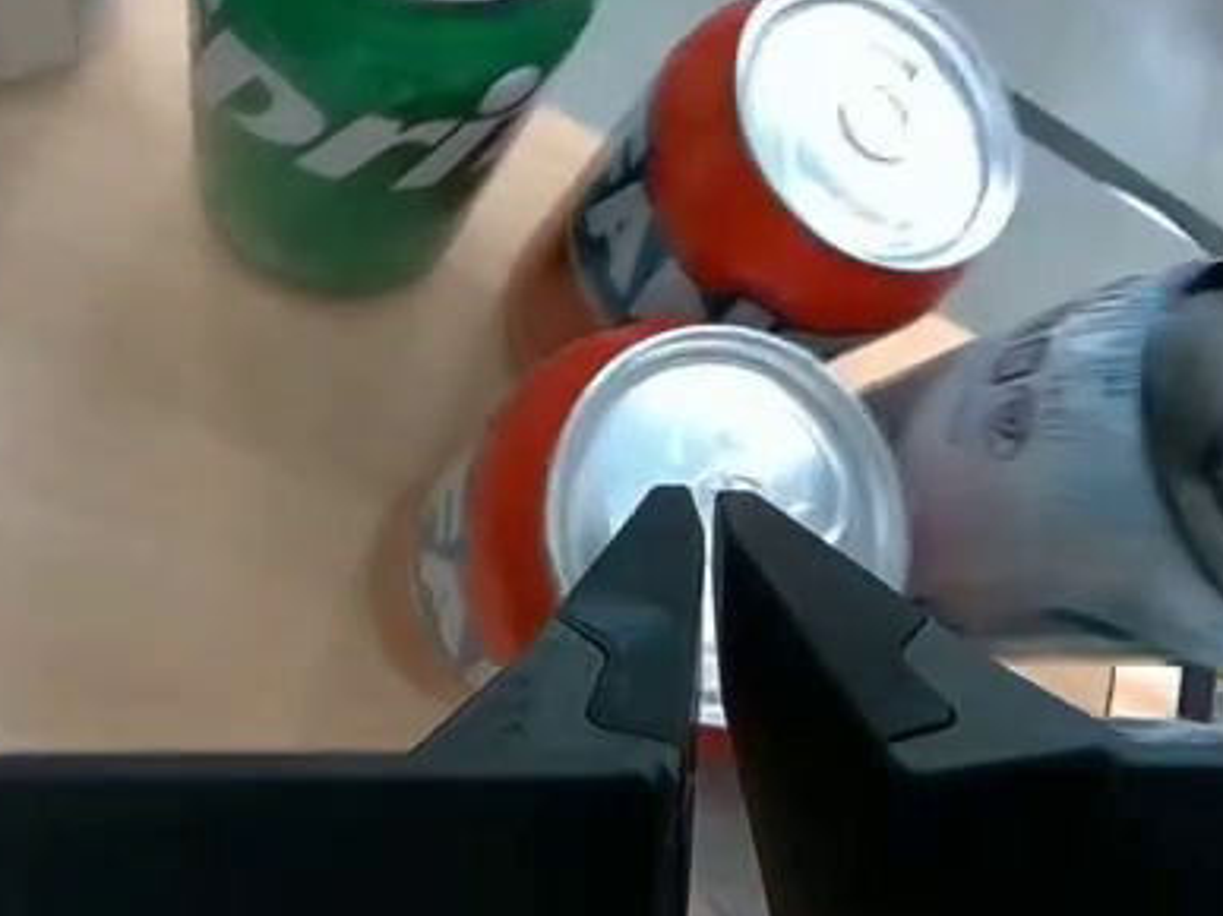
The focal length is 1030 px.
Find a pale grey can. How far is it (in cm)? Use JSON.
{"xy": [1205, 453], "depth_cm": 12.9}
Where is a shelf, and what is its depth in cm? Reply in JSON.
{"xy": [102, 535], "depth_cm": 21.8}
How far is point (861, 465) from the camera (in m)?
0.148
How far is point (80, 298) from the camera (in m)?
0.227
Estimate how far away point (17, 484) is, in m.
0.214
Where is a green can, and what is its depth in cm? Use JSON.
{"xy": [387, 11], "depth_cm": 14.4}
